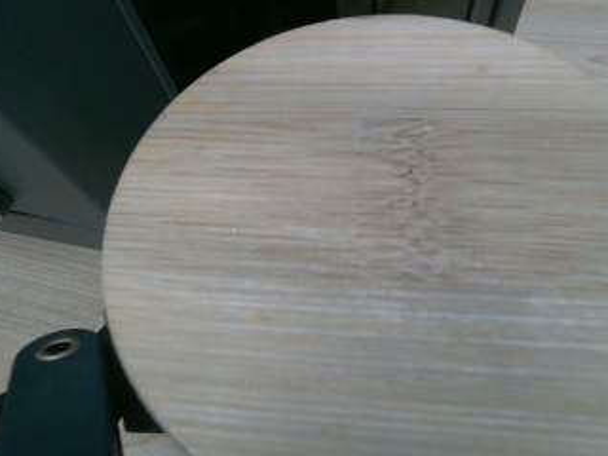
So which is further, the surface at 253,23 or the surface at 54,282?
surface at 54,282
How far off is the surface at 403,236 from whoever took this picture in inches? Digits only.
1.7
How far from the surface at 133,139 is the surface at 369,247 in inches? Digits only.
2.8
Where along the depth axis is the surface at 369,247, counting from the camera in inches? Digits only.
1.7
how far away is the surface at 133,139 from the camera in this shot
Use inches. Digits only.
3.7
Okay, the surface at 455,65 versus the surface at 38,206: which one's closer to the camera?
surface at 455,65
